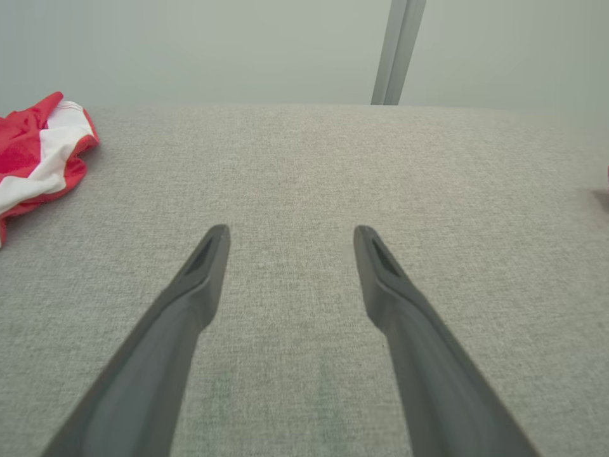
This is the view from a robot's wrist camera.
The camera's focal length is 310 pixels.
Looking through the camera, the surface at (270, 235) is about 20 centimeters away.
The distance from the camera to the surface at (553, 329) is 18 centimeters.
The surface at (279, 372) and the surface at (83, 175) sit about 21 centimeters from each other.
Of the surface at (83, 175) and the surface at (406, 108), the more remote from the camera is the surface at (406, 108).
Between the surface at (582, 212) and the surface at (13, 311), the one closer to the camera is the surface at (13, 311).
From the look of it, the surface at (279, 372) is 15 centimeters from the camera.
